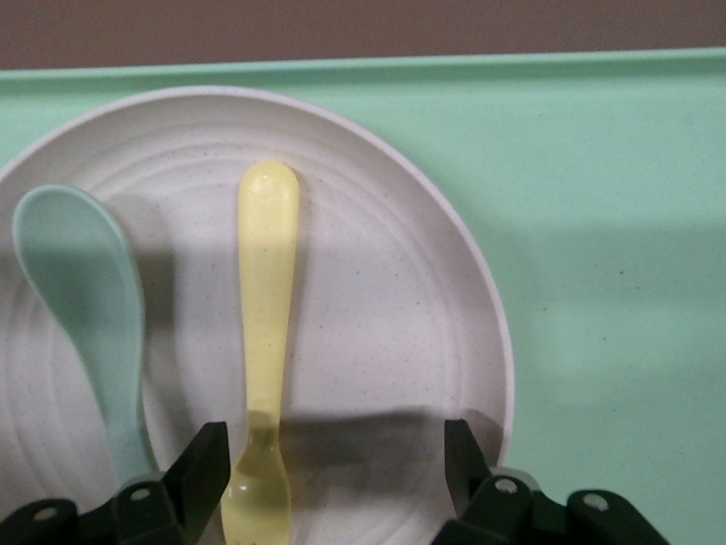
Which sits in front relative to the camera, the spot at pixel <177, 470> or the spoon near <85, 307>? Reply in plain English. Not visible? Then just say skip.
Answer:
Looking at the spot at pixel <177, 470> and the spoon near <85, 307>, the camera sits closer to the spot at pixel <177, 470>.
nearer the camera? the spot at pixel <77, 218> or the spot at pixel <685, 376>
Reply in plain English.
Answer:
The spot at pixel <77, 218> and the spot at pixel <685, 376> differ in depth, and the closer of them is the spot at pixel <77, 218>.
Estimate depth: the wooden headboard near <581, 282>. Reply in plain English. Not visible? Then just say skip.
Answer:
skip
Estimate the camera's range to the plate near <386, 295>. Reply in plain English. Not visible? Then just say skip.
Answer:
From the viewpoint of this photo, the plate near <386, 295> is 16.5 centimeters away.
